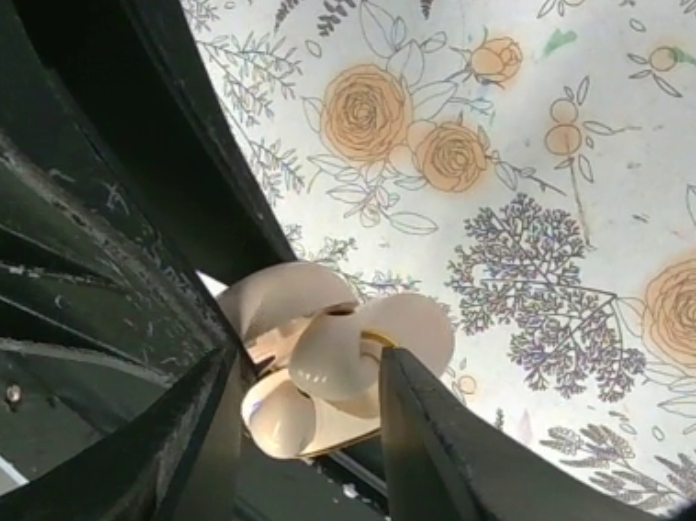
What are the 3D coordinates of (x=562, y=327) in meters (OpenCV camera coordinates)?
(0.080, 0.025, 0.301)

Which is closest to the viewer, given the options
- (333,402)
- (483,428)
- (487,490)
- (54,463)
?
(487,490)

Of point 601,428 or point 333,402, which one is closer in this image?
point 333,402

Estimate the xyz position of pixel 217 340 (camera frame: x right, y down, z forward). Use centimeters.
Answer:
(-2.5, 1.5, 15.0)

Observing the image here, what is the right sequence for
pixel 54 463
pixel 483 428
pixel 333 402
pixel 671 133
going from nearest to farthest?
pixel 483 428 < pixel 333 402 < pixel 671 133 < pixel 54 463

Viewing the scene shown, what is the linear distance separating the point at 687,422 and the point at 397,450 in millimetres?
204

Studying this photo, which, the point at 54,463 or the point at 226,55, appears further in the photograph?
the point at 54,463

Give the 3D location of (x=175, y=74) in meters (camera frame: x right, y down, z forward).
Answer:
(-0.032, -0.035, 0.147)

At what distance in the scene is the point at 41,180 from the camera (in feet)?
0.39

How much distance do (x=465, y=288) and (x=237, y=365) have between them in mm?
186

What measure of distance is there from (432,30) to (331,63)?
1.77 inches

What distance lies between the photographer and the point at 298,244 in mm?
346

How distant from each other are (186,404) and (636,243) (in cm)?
21.7

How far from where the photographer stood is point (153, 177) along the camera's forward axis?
16.2cm

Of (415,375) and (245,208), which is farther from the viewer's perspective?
(245,208)

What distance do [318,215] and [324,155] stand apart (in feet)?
0.08

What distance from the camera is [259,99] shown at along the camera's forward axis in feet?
1.13

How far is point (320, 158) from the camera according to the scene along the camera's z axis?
0.34 metres

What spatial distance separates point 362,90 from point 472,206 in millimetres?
65

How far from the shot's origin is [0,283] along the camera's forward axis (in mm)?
151

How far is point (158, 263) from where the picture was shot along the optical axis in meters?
0.14

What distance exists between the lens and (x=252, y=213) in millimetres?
163

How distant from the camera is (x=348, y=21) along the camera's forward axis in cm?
32.3
